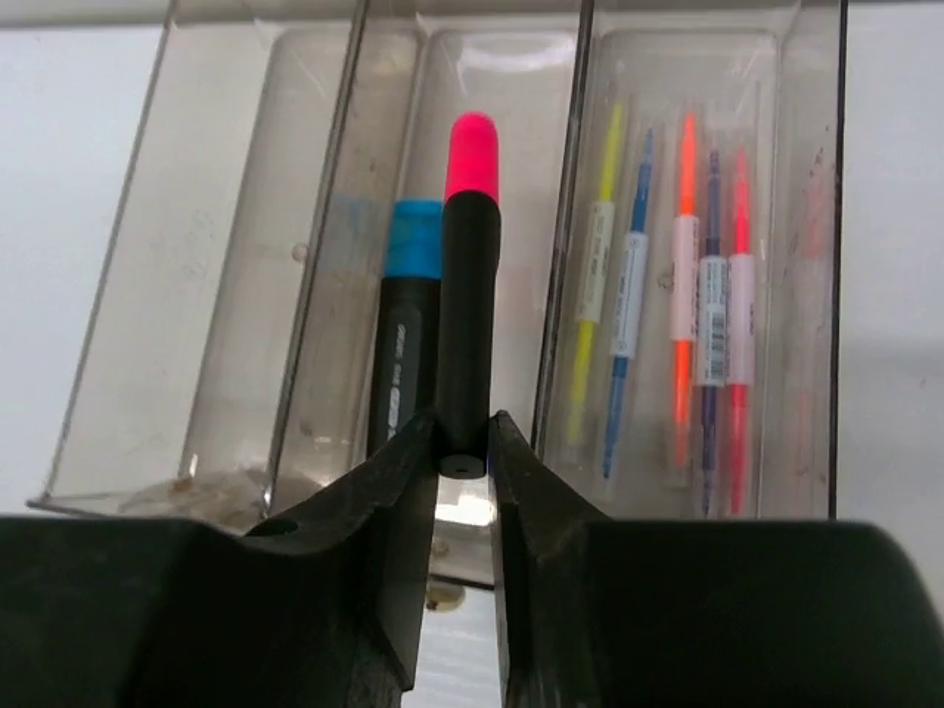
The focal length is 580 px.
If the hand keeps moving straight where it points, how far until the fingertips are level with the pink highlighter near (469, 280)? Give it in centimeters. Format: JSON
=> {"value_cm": 2.6}
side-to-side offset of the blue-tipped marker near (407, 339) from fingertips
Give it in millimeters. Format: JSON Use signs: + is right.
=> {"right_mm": -24}
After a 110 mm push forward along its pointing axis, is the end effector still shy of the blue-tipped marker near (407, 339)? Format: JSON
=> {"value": false}
